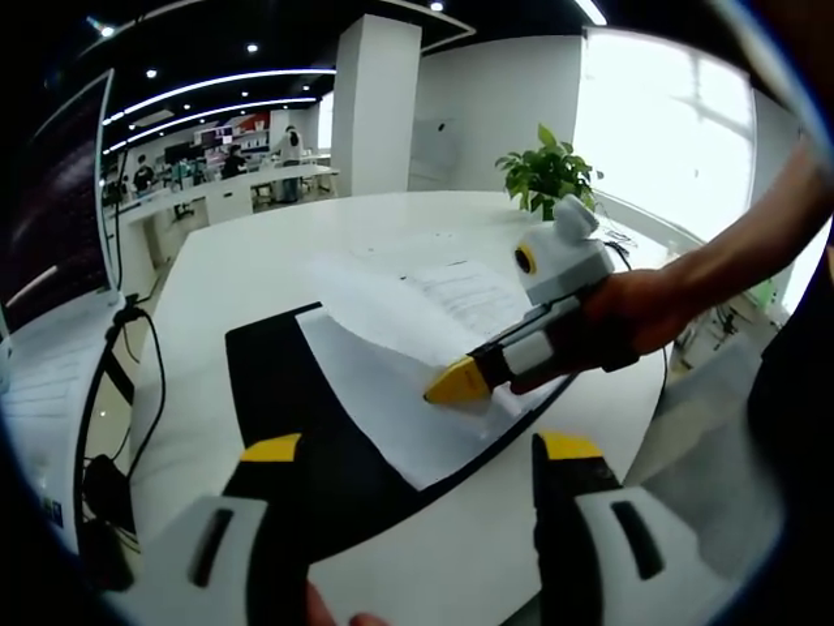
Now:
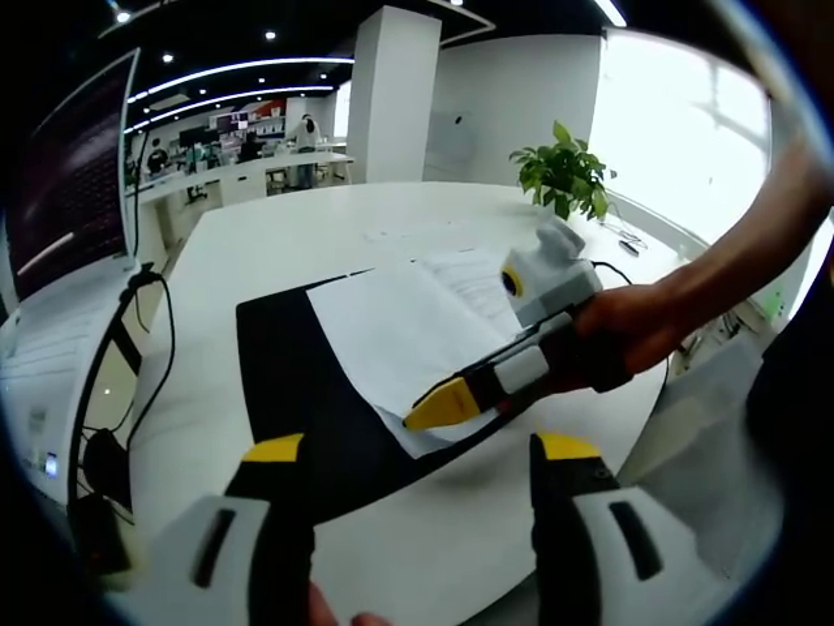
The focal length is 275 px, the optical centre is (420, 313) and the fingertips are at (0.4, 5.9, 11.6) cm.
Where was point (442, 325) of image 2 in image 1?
[436, 346]
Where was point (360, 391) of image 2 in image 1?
[356, 423]
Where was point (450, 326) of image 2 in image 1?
[445, 345]
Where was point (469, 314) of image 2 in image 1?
[464, 333]
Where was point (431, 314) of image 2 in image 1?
[425, 336]
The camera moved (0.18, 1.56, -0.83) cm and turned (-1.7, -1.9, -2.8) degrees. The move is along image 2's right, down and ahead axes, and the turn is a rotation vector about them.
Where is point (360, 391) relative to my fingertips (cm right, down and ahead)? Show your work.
In image 1: (356, 423)
Lens distortion: too large to triangulate
Depth by eye ≈ 25.6 cm
Right of the camera ≈ -5.9 cm
Down from the camera ≈ 7.6 cm
Offset = (right, down, depth) - fingertips = (-5.9, 7.6, 25.6) - (0.4, 5.9, 11.6) = (-6.3, 1.7, 14.0) cm
Between the fingers? no
